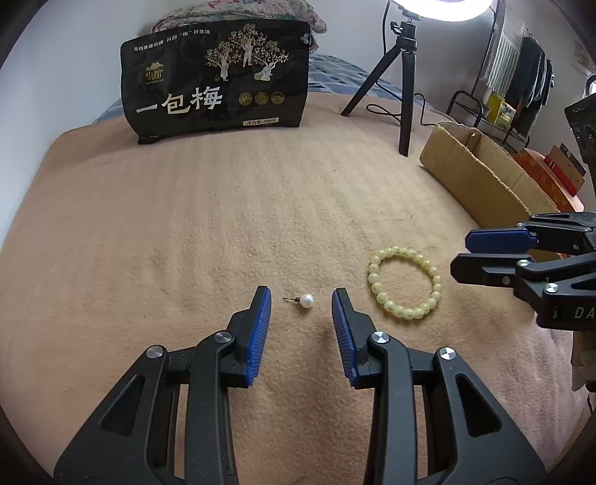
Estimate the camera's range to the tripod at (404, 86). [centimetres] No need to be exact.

25

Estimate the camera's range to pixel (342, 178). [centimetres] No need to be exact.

22

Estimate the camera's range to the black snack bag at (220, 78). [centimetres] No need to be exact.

21

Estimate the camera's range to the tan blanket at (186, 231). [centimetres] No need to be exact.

16

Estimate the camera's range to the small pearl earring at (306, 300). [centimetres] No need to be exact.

13

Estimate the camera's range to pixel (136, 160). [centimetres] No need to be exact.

21

